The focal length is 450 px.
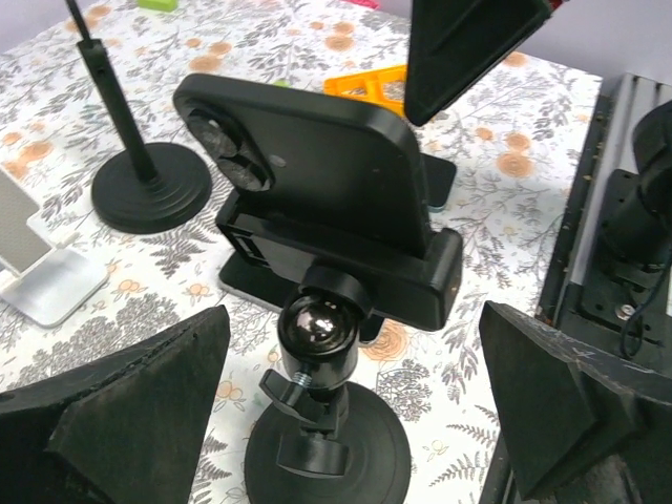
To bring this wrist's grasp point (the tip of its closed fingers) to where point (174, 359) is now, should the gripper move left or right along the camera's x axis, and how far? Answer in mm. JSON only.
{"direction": "left", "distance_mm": 44}

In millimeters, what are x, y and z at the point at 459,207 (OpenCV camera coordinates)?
(125, -45, 452)

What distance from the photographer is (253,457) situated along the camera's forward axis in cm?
30.5

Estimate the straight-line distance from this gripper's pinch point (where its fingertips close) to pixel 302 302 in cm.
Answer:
1.8

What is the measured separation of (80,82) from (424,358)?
1.717 feet

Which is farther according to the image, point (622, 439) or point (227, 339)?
point (227, 339)

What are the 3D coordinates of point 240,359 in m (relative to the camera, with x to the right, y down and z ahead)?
(-0.074, 0.084, 0.357)

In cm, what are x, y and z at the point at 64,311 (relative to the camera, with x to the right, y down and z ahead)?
(-21.8, 4.8, 37.2)

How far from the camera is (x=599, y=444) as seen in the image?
0.074 metres

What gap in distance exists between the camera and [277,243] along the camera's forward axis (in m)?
0.158

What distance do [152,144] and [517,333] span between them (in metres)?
0.454

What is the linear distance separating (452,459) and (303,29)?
1.914ft

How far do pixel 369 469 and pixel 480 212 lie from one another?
0.269 meters

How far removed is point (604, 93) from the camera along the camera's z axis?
62.1cm

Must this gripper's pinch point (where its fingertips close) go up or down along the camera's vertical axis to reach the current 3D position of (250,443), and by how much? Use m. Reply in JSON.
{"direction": "down", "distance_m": 0.111}

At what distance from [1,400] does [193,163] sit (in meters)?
0.420

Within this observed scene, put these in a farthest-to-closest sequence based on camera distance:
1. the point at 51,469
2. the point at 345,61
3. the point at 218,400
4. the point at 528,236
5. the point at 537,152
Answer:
the point at 345,61, the point at 537,152, the point at 528,236, the point at 218,400, the point at 51,469

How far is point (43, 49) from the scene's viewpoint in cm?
60.3

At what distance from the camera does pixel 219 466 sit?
311 mm

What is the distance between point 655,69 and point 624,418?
699mm

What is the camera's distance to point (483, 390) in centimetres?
34.3

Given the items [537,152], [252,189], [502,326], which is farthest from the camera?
[537,152]

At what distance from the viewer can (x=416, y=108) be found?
0.730ft

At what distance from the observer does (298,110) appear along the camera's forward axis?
4.16 inches

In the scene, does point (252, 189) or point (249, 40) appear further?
point (249, 40)

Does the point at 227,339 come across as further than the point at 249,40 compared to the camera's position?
No

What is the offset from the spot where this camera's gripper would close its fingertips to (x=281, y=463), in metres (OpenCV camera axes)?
(-0.027, 0.064, 0.030)
